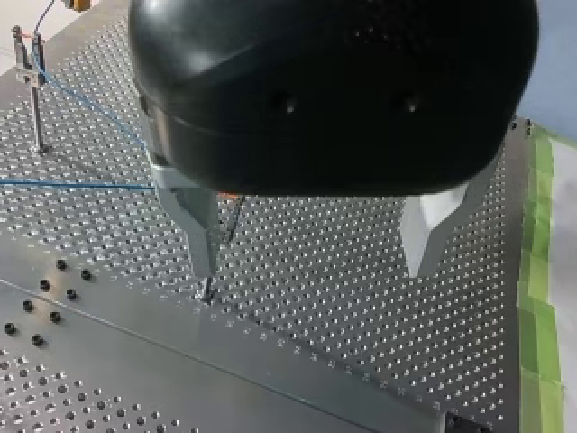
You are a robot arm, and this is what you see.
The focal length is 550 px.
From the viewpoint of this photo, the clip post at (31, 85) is 0.639m away.
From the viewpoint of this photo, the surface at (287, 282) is 0.659m away.
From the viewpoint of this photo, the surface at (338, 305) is 0.653m away.
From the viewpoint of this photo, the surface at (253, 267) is 0.664m away.
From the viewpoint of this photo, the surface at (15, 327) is 0.538m away.
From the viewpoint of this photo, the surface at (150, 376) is 0.538m away.
